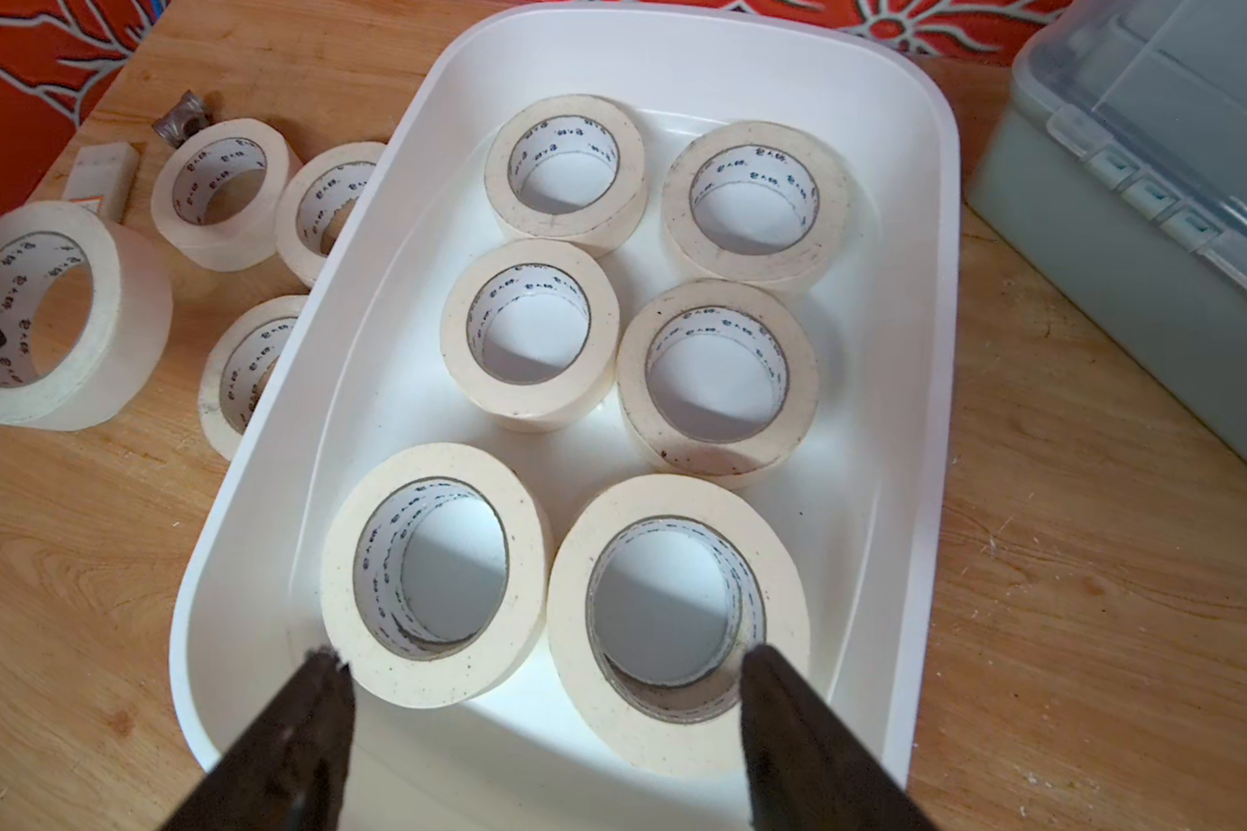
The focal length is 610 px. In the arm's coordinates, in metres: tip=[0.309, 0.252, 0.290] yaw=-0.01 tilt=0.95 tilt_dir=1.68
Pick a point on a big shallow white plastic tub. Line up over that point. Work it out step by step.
Big shallow white plastic tub: at (902, 387)
Spot straight below the gripper: (615, 675)
Error right in the image ≈ 0.153 m
Error up in the image ≈ 0.126 m
Image right, in the arm's axes = (cos(yaw), sin(yaw)) = (cos(-0.01), sin(-0.01)) = (1.000, -0.010)
Image up, in the arm's axes = (-sin(yaw), cos(yaw)) = (0.010, 1.000)
Move = error right × image right + error up × image up = 0.153 × (1.000, -0.010) + 0.126 × (0.010, 1.000) = (0.154, 0.124) m
New position = tip + move = (0.309, 0.252) + (0.154, 0.124) = (0.463, 0.376) m
Length of the move = √(0.154² + 0.124²) = 0.198 m
Lined up already (within 0.02 m)? 0.198 ≥ 0.02, so no
